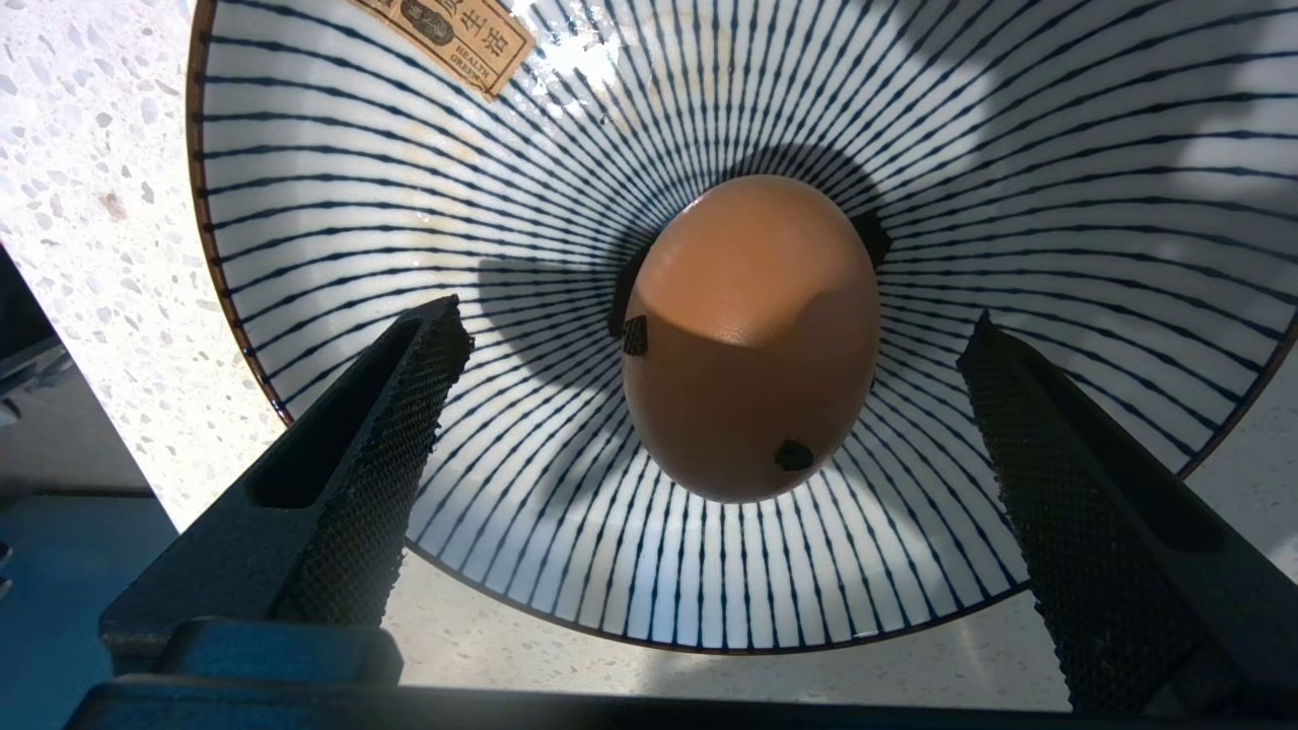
Please work out how wide the spotted brown egg is. (in cm) 4 cm
Is the blue-striped dish nearer to the camera than the spotted brown egg, or the other way round? the spotted brown egg
